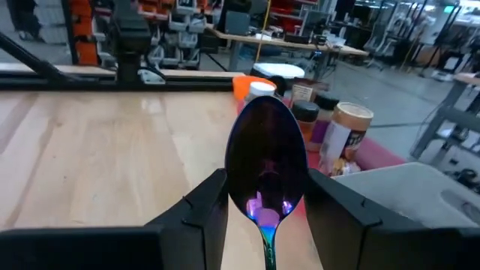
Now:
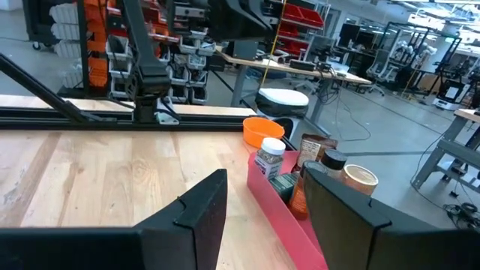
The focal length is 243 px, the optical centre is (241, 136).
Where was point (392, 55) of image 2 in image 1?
[390, 29]
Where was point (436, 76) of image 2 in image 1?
[435, 48]
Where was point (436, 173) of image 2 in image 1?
[435, 141]
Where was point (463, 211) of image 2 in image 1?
[463, 176]
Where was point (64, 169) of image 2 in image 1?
[41, 124]
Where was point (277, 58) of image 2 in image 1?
[270, 33]
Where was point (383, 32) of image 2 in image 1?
[379, 7]
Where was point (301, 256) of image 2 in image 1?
hidden
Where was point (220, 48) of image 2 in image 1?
[211, 26]
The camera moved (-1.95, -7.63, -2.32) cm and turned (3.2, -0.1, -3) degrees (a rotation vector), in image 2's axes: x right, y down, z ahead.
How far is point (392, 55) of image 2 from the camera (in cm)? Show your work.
Match in image 1: (390, 29)
Lens distortion: small
Without the rotation = (390, 29) rotated by (-3.2, 0.1, 3) degrees = (392, 52)
Parallax in y = 52 - 55 = -3 px, too small to triangulate
Estimated depth ≈ 524.1 cm
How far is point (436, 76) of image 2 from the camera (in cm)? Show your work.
Match in image 1: (435, 48)
Lens distortion: small
Without the rotation = (435, 48) rotated by (-3.2, 0.1, 3) degrees = (436, 73)
Parallax in y = 73 - 76 = -3 px, too small to triangulate
Estimated depth ≈ 525.5 cm
